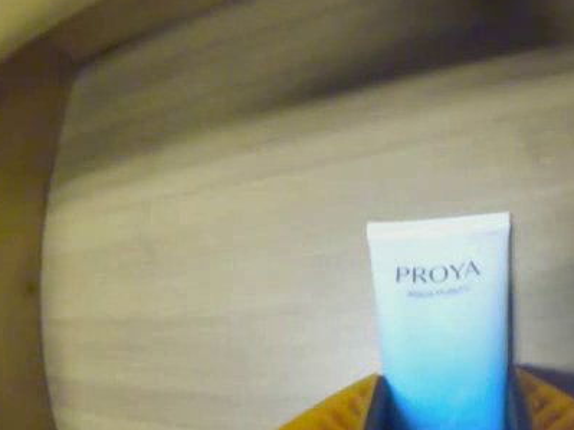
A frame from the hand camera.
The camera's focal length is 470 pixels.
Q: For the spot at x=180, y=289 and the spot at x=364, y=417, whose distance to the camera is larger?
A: Ranking the spot at x=180, y=289 and the spot at x=364, y=417 by depth, the farther comes out as the spot at x=180, y=289.
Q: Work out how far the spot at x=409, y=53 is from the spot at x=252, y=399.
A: The direct distance between the spot at x=409, y=53 and the spot at x=252, y=399 works out to 18.0 cm.
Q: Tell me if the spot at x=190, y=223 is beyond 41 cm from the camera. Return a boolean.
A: false
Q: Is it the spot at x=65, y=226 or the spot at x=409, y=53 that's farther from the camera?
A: Of the spot at x=65, y=226 and the spot at x=409, y=53, the one with the larger depth is the spot at x=65, y=226.
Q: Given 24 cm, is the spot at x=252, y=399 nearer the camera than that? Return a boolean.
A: true
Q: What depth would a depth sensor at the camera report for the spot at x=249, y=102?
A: The camera is separated from the spot at x=249, y=102 by 22.0 cm.
